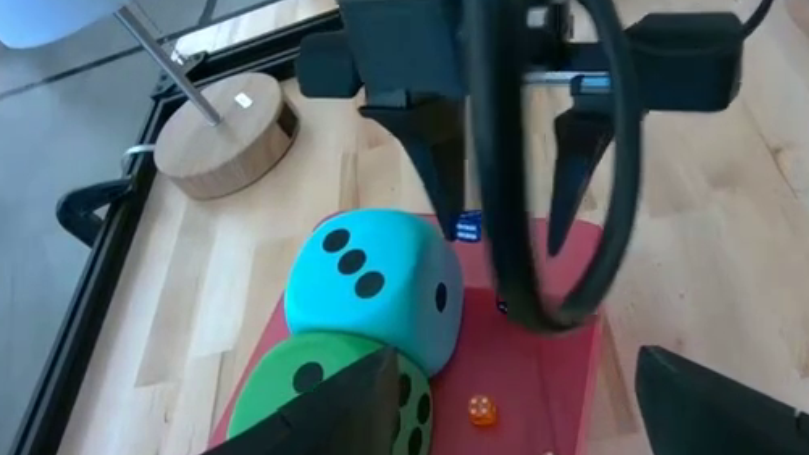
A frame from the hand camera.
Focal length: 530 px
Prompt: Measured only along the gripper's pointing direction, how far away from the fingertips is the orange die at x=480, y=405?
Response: The forward distance from the fingertips along the tool axis to the orange die at x=480, y=405 is 15.8 cm.

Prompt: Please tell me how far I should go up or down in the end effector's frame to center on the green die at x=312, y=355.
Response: The up/down offset of the green die at x=312, y=355 from the tool axis, in the tool frame, is 7.2 cm down.

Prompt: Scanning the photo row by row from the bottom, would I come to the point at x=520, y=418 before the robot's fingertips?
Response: Yes.

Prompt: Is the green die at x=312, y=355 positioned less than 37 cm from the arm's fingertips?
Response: yes

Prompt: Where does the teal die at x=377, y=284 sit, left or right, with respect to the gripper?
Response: In this image, the teal die at x=377, y=284 sits on the gripper's left.

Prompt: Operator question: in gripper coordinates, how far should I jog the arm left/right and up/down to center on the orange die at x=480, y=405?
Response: The in-plane displacement from the gripper axis to the orange die at x=480, y=405 amounts to 0.6 cm left and 11.7 cm down.

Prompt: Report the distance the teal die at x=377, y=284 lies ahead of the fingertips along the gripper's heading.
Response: In the gripper's forward direction, the gap from the tips to the teal die at x=377, y=284 measures 16.0 cm.

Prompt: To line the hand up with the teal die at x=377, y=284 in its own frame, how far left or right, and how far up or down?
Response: Aligning the claw with the teal die at x=377, y=284 in gripper coordinates takes 6.1 cm left and 4.4 cm down.

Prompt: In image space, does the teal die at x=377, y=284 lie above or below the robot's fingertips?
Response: In the image, the teal die at x=377, y=284 is above the robot's fingertips.

